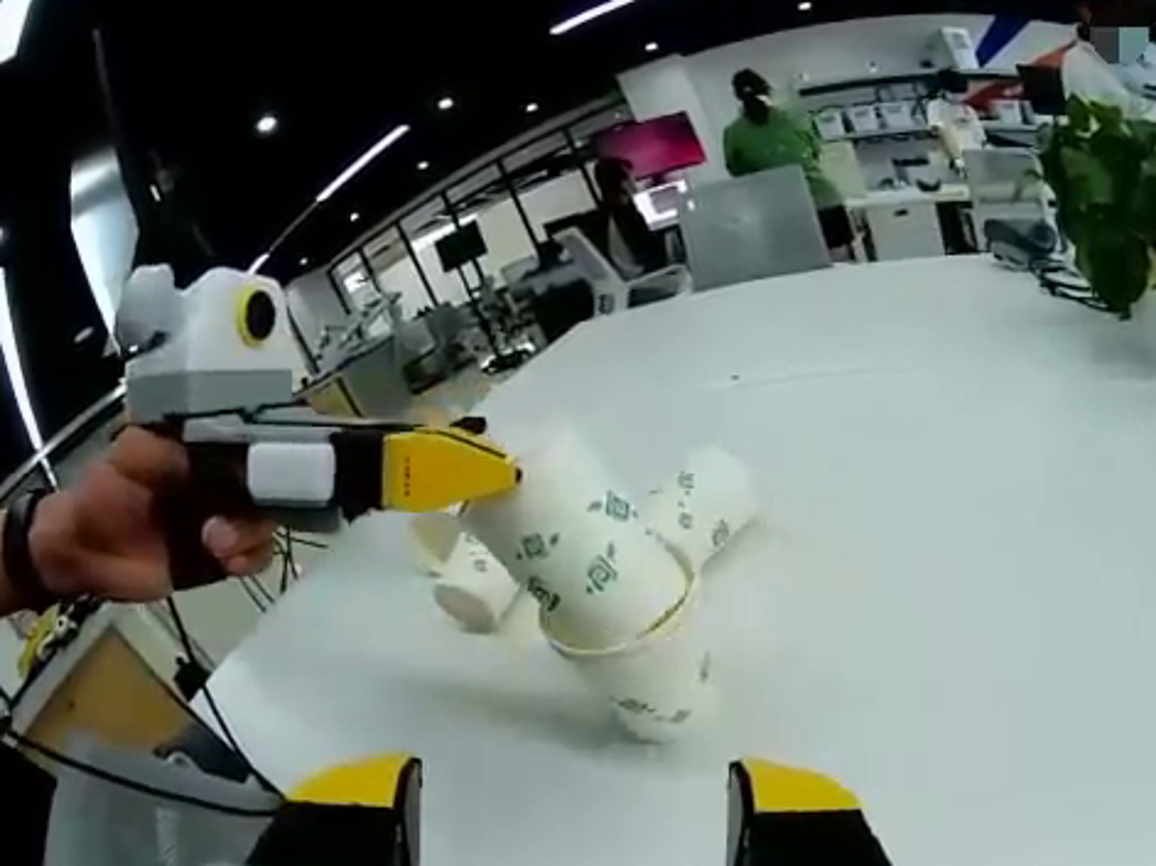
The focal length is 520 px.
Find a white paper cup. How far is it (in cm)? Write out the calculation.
Position in the image: (477, 590)
Edges: (447, 565), (505, 611)
Apparent size = √((505 − 447)² + (611 − 565)²) = 74 px
Real size ≈ 5.4 cm
Depth = focal length × real size / apparent size = 520 × 5.4 / 74 = 37.9 cm
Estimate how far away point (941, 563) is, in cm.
25.8
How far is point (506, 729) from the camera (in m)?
0.294
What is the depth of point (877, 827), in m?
0.160
